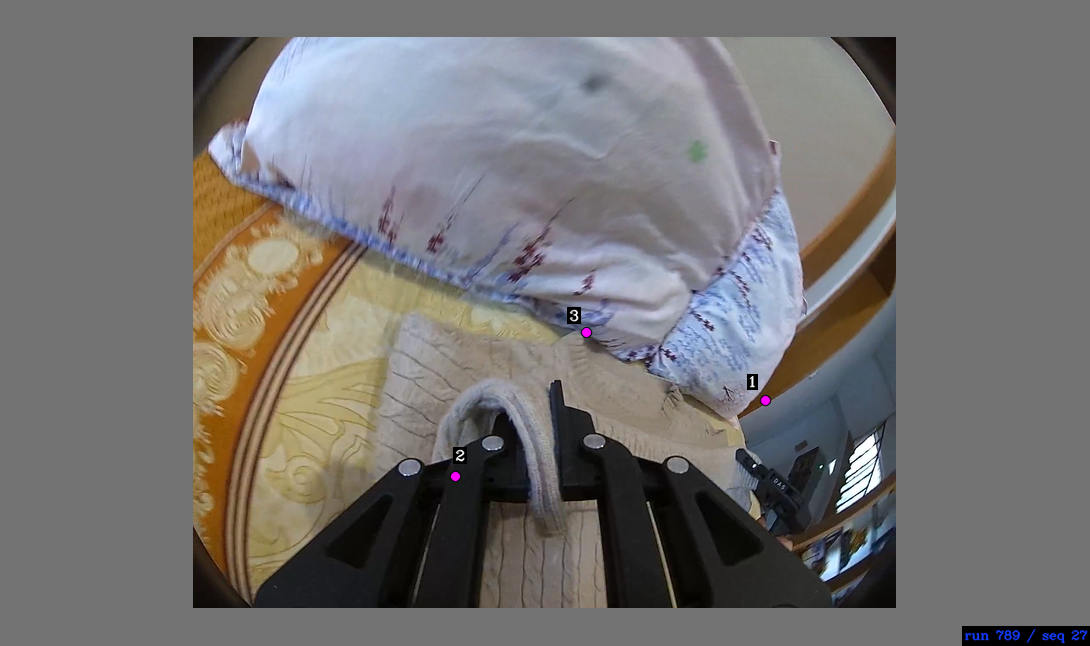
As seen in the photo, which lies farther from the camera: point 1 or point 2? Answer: Point 1
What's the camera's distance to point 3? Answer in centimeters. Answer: 26.1 centimeters
